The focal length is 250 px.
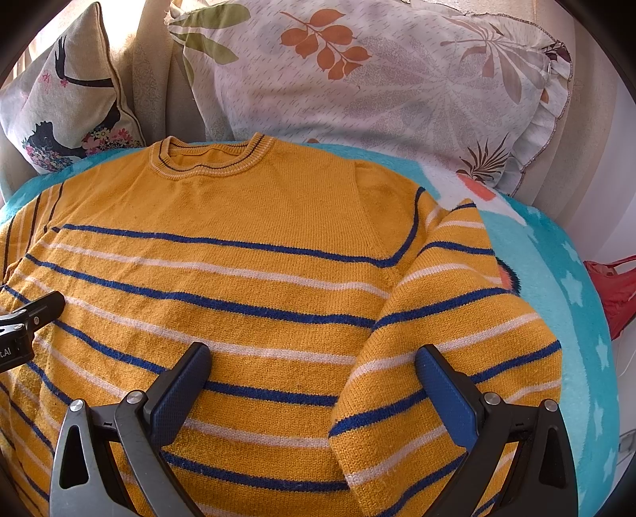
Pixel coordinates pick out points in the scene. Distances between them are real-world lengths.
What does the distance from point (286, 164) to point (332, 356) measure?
6.78 inches

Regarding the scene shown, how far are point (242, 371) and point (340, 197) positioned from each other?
5.52 inches

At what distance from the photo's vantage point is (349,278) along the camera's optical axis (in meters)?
0.139

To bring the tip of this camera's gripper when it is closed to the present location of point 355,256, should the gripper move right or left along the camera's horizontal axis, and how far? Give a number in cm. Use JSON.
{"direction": "right", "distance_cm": 2.4}

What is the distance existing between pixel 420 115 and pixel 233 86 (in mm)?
203

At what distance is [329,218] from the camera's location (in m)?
0.169

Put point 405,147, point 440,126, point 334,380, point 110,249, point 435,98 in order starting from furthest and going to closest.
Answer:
point 405,147
point 440,126
point 435,98
point 110,249
point 334,380

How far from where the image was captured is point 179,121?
281 mm

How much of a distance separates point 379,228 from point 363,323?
77 mm

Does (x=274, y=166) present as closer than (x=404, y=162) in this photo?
Yes

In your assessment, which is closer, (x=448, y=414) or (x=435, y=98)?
(x=448, y=414)

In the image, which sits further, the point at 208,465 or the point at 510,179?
the point at 510,179

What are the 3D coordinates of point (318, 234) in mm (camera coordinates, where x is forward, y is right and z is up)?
(159, 3, 26)

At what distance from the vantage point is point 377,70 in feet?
0.548

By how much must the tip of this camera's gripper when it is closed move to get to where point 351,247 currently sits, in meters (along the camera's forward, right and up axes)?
(0.025, 0.023, 0.053)

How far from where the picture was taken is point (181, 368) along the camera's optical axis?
0.082 metres

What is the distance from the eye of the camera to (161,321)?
0.110 metres

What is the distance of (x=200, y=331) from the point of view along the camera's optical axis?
11.2 cm

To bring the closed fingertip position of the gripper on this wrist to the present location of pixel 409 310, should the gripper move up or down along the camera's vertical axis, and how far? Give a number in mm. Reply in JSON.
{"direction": "up", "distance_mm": 19}

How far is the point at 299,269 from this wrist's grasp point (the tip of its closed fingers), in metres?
0.041

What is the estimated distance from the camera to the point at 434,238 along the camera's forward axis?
0.138 meters

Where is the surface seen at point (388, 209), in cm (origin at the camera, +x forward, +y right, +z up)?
(18.4, 5.9, 5.1)

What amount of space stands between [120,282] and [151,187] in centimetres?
10.8

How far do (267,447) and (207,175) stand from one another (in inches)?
8.19

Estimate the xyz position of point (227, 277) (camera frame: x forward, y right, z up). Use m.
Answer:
(0.132, -0.049, -0.002)

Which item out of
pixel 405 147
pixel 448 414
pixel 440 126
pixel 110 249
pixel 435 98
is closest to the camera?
pixel 448 414

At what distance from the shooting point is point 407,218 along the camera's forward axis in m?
0.186
